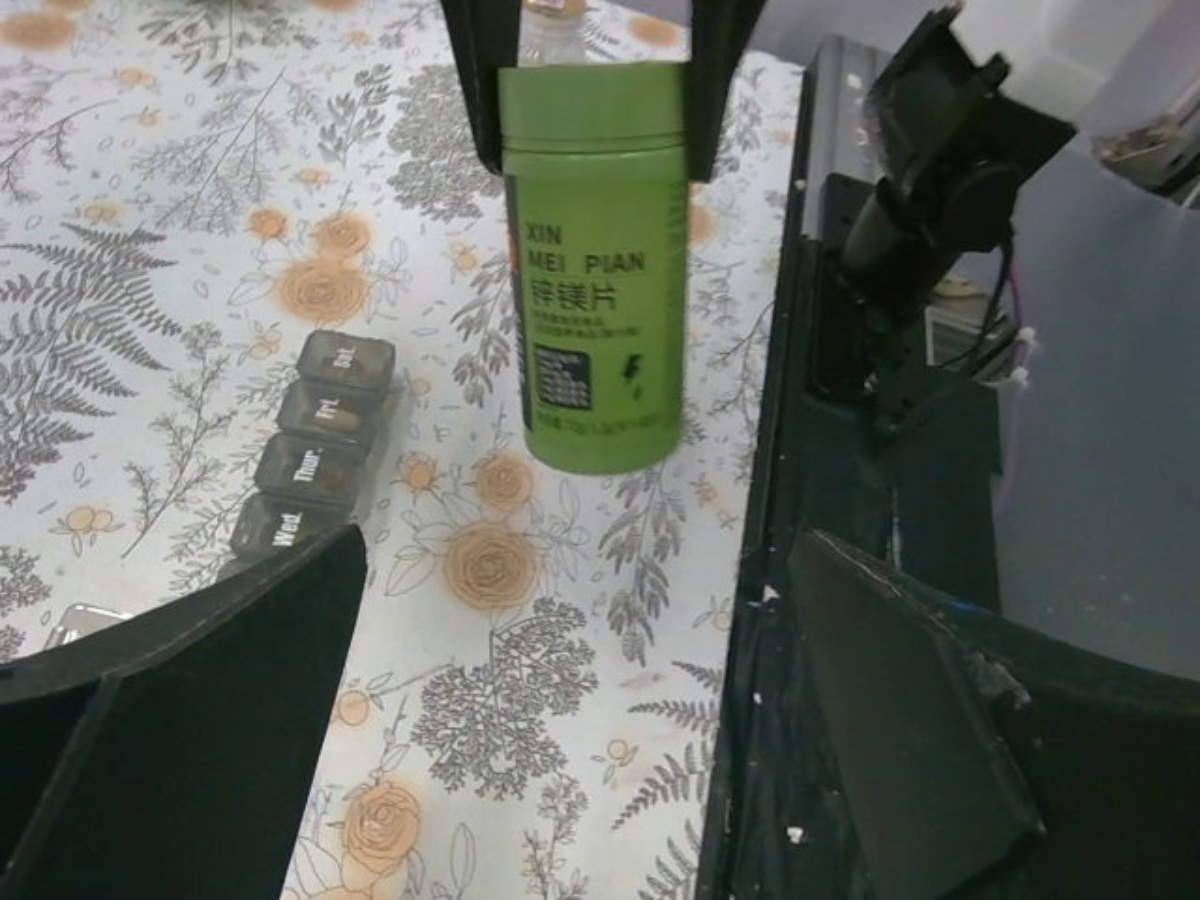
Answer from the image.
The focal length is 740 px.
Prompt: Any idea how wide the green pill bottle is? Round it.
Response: In reality, the green pill bottle is 0.04 m wide.

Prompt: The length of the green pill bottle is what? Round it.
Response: Judging from the image, the green pill bottle is about 0.10 m long.

